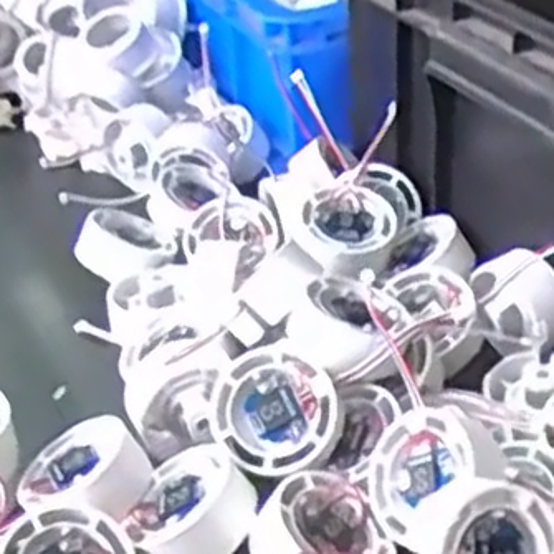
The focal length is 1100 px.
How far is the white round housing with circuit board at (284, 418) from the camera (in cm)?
47.5
